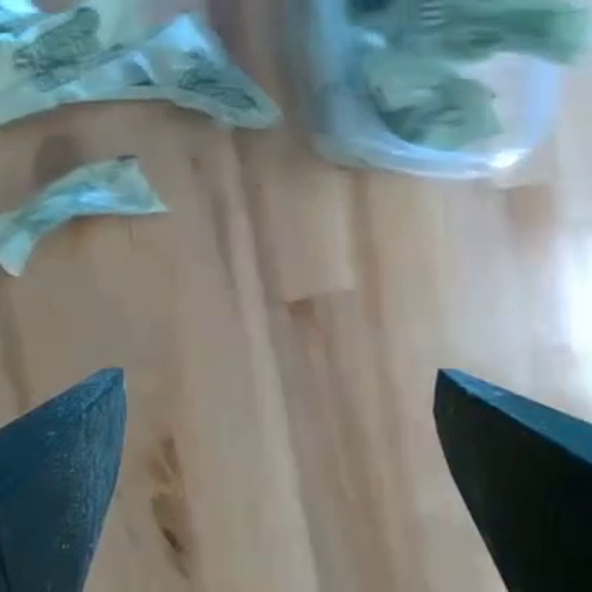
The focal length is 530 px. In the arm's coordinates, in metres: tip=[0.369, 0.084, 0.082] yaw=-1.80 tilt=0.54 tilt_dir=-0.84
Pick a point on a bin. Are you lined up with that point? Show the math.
Bin: pixel (434, 89)
Spot straight below the gripper: (185, 366)
Offset right in the image ≈ 0.087 m
Offset up in the image ≈ 0.103 m
Image right, in the arm's axes = (cos(yaw), sin(yaw)) = (cos(-1.80), sin(-1.80)) = (-0.227, -0.974)
Image up, in the arm's axes = (-sin(yaw), cos(yaw)) = (0.974, -0.227)
Move = offset right × image right + offset up × image up = 0.087 × (-0.227, -0.974) + 0.103 × (0.974, -0.227) = (0.081, -0.108) m
New position = tip + move = (0.369, 0.084) + (0.081, -0.108) = (0.450, -0.024) m
Length of the move = √(0.081² + (-0.108)²) = 0.135 m
Lined up (within 0.02 m)? 0.135 ≥ 0.02, so no
